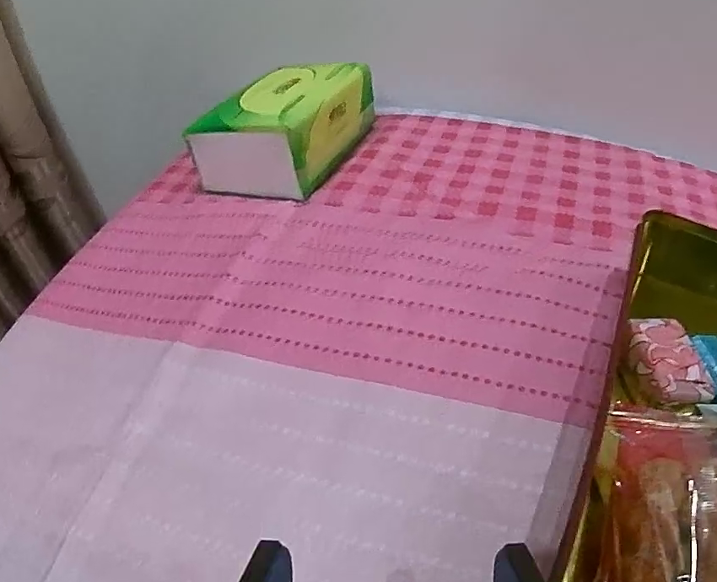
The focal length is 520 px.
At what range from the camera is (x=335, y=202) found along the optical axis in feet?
1.156

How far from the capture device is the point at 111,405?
25.0 centimetres

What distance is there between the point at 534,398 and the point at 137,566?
0.191 metres

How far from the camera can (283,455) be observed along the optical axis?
0.215m

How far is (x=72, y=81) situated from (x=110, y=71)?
0.087m

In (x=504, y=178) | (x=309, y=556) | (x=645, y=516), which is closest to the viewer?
(x=645, y=516)

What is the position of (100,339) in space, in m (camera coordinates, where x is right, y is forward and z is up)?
(-0.157, 0.289, -0.022)

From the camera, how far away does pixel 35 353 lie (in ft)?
0.954

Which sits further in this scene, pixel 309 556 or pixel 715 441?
pixel 309 556

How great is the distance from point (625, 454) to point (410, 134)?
333mm

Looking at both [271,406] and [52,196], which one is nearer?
[271,406]

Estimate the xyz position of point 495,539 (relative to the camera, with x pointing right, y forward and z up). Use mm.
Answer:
(52, 175, -93)

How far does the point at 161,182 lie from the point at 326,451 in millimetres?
308

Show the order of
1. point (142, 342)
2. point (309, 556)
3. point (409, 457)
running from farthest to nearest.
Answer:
point (142, 342) > point (409, 457) > point (309, 556)

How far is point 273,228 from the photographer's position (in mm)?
341

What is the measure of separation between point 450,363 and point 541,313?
0.192ft

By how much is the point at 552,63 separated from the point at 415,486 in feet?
1.171

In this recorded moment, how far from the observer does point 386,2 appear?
407 mm

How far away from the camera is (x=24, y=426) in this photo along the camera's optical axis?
0.248 metres

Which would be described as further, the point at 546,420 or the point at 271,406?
the point at 271,406

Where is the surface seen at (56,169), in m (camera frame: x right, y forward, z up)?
(-0.456, 0.689, 0.210)

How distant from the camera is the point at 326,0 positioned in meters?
0.426

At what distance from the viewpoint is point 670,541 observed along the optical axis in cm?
12.0
